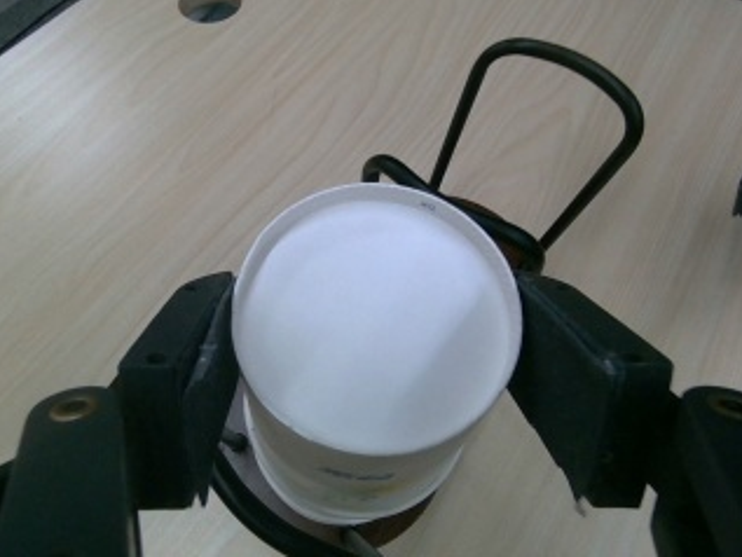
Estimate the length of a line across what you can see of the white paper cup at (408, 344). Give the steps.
Real size: about 4.8 cm
Opposite edges: (244, 372), (521, 326)
Size in the image = sqrt((521 - 244)^2 + (372 - 326)^2) = 281 px
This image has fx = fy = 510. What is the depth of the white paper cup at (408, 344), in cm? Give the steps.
Distance = focal length * real size / size in the image = 510 * 4.8 / 281 = 8.7 cm
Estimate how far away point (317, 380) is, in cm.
8.4
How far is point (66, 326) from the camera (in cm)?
27.6
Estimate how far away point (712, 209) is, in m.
0.311
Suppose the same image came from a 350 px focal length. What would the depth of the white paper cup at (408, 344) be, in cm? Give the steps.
Distance = focal length * real size / size in the image = 350 * 4.8 / 281 = 6.0 cm
